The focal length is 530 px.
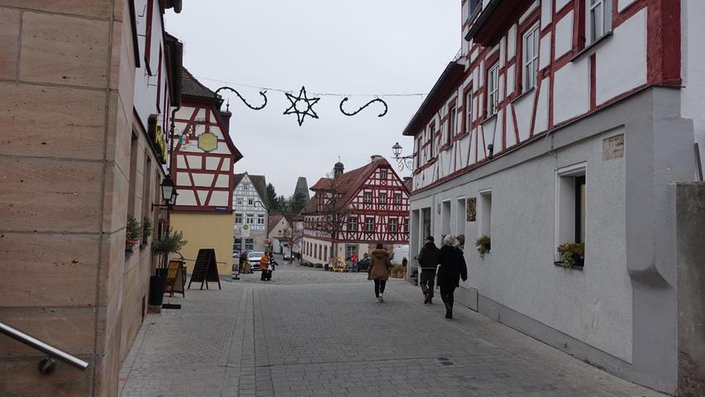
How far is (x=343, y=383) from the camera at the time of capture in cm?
593

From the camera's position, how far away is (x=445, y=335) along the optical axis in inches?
346

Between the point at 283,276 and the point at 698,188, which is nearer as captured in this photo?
the point at 698,188

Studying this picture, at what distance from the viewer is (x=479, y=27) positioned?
11.4 metres

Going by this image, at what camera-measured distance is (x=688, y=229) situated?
5.42 meters

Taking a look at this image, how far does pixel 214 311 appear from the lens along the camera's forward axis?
1151 cm

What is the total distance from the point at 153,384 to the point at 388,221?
4392 centimetres

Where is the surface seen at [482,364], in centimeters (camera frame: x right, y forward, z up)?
(167, 684, -214)

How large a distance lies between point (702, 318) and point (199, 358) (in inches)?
230

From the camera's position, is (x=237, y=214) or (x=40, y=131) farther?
(x=237, y=214)

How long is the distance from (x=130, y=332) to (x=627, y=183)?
264 inches

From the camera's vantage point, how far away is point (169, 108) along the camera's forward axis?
15781 millimetres

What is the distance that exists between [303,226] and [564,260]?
57633 millimetres

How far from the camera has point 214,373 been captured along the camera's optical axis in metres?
6.33

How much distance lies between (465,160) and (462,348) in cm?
675

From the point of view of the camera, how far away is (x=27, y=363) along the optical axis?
11.8ft

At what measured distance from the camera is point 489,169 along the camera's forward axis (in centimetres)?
1145

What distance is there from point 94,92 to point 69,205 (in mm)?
821

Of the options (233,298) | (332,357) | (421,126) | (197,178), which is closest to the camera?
(332,357)

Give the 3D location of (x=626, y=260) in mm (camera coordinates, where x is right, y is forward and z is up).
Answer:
(3164, 6109, -710)

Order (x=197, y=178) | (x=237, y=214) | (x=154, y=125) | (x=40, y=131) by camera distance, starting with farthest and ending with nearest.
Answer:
(x=237, y=214), (x=197, y=178), (x=154, y=125), (x=40, y=131)

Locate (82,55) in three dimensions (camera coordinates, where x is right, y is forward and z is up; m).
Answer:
(-1.91, 3.75, 1.02)

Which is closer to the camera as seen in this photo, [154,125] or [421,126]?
[154,125]
